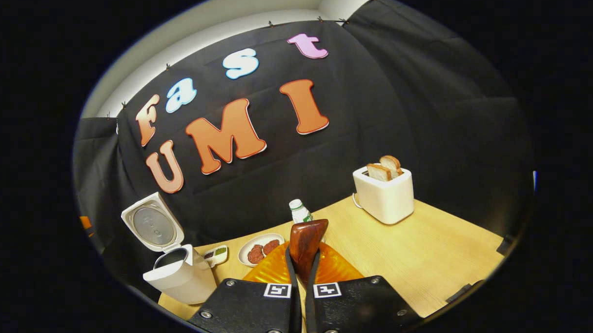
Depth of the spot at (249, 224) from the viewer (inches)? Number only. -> 29.7
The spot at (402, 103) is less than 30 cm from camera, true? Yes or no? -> No.
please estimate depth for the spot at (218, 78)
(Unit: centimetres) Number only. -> 62.3
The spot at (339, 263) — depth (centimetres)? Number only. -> 8.9
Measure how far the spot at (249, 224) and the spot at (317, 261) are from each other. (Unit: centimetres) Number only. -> 75.9
